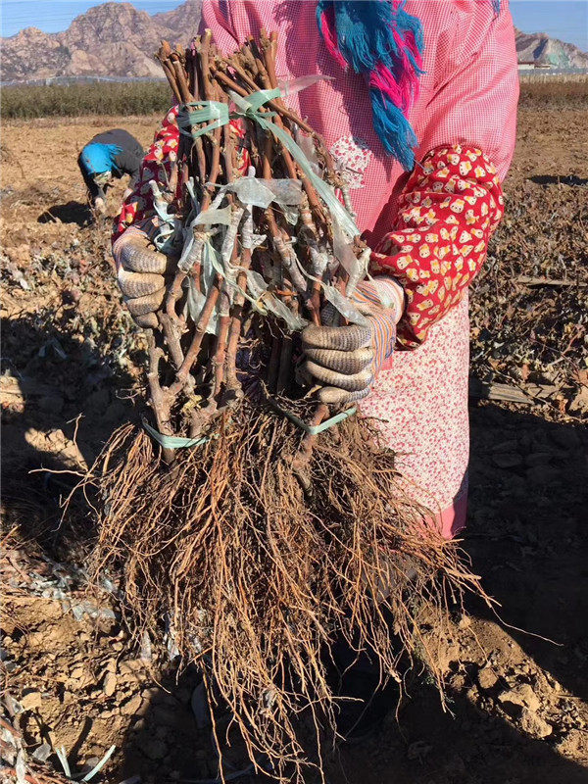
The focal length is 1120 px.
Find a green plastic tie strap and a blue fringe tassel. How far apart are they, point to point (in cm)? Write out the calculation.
Green plastic tie strap: pixel (271, 126), depth ≈ 115.4 cm
Blue fringe tassel: pixel (393, 129), depth ≈ 132.8 cm
Offset in the image plane ≈ 14.6 cm
Depth offset = 132.8 - 115.4 = 17.4 cm
Distance = √(offset in the image plane² + depth offset²) = √(14.6² + 17.4²) = 22.7 cm
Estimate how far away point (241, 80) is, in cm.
118.1
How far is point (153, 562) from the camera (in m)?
1.41
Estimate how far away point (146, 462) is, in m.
1.37
